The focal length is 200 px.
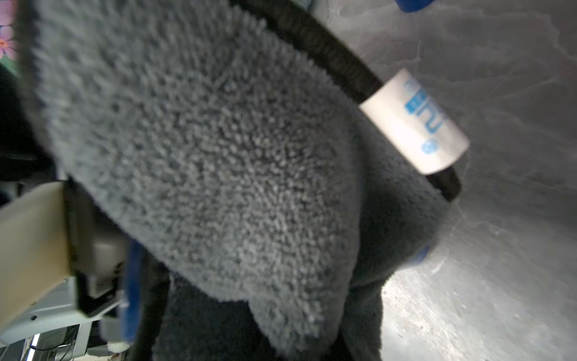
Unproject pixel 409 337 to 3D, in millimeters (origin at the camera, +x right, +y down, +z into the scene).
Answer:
(108, 147, 196)

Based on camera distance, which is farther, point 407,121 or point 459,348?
point 459,348

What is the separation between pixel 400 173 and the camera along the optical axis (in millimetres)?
73

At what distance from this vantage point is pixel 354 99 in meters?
0.063

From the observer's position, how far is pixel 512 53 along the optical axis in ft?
0.566

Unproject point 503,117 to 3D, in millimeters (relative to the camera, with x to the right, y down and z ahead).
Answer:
(173, -46, 170)

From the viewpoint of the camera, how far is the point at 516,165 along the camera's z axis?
0.522ft

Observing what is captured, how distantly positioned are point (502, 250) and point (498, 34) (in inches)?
6.97

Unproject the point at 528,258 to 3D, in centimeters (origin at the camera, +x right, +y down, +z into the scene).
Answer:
(16.8, 5.7, 14.7)

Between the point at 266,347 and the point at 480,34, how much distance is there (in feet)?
0.942

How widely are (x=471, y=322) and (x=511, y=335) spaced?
23 mm

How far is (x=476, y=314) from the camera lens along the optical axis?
16.3 centimetres

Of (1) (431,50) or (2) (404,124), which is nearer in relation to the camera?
(2) (404,124)

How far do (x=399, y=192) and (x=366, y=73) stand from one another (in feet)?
0.139

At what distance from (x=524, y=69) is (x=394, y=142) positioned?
197 mm

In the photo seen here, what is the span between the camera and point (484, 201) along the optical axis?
170mm

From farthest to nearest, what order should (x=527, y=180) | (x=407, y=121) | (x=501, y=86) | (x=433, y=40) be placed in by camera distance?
(x=433, y=40) > (x=501, y=86) > (x=527, y=180) > (x=407, y=121)

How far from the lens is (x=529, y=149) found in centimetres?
15.5

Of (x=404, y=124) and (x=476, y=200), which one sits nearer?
(x=404, y=124)

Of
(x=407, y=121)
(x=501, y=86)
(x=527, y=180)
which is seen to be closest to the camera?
(x=407, y=121)

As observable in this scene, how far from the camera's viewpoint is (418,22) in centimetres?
24.4

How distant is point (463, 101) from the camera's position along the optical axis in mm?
194

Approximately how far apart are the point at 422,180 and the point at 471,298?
0.165 meters
